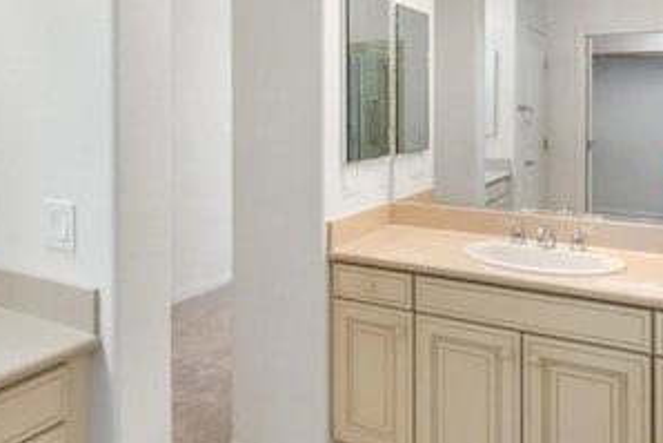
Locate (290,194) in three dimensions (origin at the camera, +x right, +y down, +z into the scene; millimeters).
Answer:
(-170, -106, 2319)

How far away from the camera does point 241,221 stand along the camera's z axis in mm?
2424

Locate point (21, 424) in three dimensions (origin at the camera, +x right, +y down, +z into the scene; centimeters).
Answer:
(-66, 42, 125)

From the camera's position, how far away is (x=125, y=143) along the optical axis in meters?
1.33

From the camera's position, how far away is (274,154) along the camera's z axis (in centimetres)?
232

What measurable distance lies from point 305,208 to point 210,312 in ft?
7.57

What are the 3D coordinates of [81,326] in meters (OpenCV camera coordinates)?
(-0.59, 0.24, 1.39)

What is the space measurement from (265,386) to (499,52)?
5.37ft

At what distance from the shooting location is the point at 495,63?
8.64 feet

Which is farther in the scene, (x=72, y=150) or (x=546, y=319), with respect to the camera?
(x=546, y=319)

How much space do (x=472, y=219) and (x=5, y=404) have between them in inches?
78.1

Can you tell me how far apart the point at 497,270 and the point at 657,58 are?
100 cm

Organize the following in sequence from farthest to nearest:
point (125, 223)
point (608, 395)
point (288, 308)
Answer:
point (288, 308), point (608, 395), point (125, 223)

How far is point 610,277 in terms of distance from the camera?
217 centimetres

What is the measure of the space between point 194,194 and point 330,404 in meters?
2.54

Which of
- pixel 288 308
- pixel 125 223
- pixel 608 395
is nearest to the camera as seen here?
pixel 125 223

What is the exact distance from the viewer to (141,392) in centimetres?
147

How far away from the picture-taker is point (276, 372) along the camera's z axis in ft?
8.08

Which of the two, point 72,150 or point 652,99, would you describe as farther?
point 652,99

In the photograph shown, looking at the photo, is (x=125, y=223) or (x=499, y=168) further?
(x=499, y=168)

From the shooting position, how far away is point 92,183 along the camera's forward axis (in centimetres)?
134

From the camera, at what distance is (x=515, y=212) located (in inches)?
104

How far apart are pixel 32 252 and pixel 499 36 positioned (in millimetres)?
2003
